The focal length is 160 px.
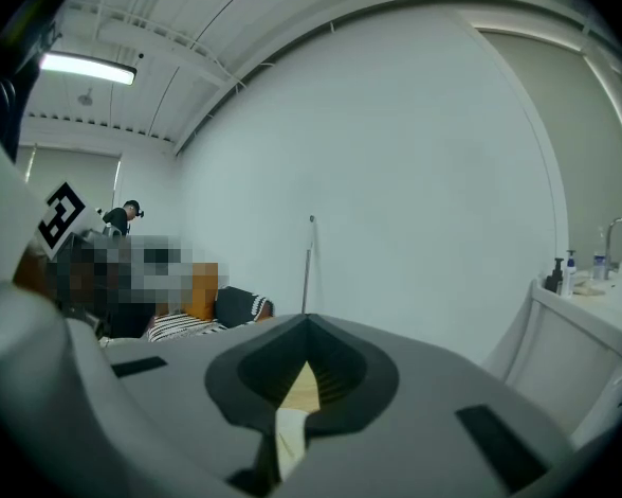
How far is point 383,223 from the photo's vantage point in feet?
2.007

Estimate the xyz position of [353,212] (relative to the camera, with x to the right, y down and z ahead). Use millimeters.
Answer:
(188, -159, 674)

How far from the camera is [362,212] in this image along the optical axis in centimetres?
65.5

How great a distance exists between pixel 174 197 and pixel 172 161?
64.5 centimetres

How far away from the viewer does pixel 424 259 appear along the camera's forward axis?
535mm

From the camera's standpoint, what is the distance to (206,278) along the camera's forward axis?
1.237 meters

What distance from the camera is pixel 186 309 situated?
45.96 inches

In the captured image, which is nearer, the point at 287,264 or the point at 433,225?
the point at 433,225

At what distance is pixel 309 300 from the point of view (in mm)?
827

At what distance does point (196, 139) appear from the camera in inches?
66.84

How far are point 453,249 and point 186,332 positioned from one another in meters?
1.549

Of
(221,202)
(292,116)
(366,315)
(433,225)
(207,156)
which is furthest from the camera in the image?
(207,156)

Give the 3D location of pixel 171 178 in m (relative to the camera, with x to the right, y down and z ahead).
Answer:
(-2.305, -1.125, 2.009)

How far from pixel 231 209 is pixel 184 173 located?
5.427 feet

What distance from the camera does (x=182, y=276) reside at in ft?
3.974

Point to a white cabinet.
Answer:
[578,340]

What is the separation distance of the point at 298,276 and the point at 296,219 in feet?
0.986

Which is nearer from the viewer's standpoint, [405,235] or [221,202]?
[405,235]
